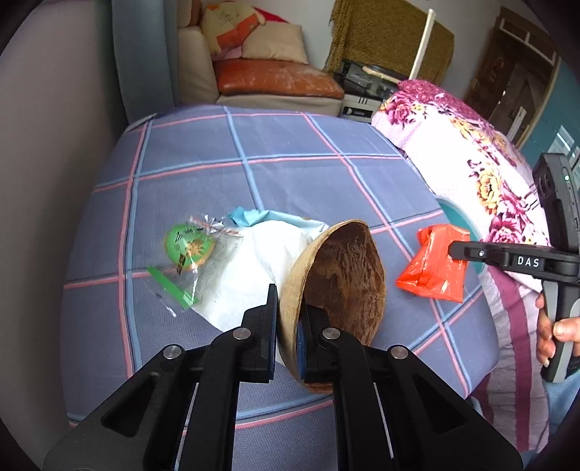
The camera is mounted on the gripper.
The green label located at (x=185, y=250) — depth? Report lengths in centimetres. Number only.
Answer:
16.7
Is the coconut-shell bowl located at (x=344, y=275) further back in the scene than the orange wrapper located at (x=433, y=268)?
Answer:
No
Could you estimate how much farther the plaid tabletop located at (x=290, y=163) is from the camera than the crumpled white tissue located at (x=250, y=268)? Report lengths in centimetres. Number only.
Answer:
18.2
quick q: the teal bin located at (x=451, y=214) farther from cam than pixel (x=198, y=379)?
Answer:
Yes
How far away from the viewer does pixel (x=249, y=417) sit? Report lengths in centimetres. Number only.
Answer:
14.1
Let me know the depth of pixel (x=225, y=51). Report lengths in centimetres. Number only.
Answer:
90.2
